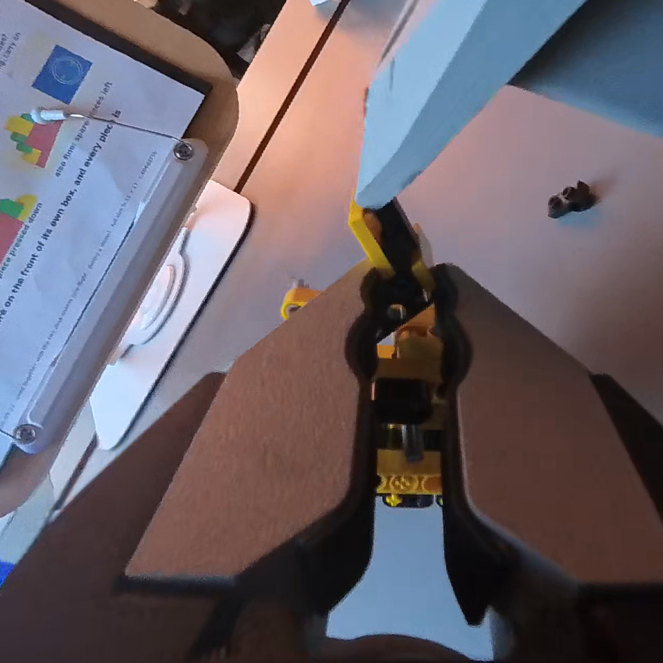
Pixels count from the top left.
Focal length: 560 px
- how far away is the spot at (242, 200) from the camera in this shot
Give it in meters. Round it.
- The camera is separated from the spot at (242, 200) by 0.46 m.
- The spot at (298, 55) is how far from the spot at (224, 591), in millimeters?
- The straight-line distance between the spot at (224, 591) and the spot at (298, 55) is 527 mm.
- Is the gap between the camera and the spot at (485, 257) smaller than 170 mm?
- no
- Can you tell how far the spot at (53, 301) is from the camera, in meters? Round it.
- Looking through the camera, the spot at (53, 301) is about 0.37 m away.
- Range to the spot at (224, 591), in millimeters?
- The spot at (224, 591) lies at roughly 66 mm from the camera.
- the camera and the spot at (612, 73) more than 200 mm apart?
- no
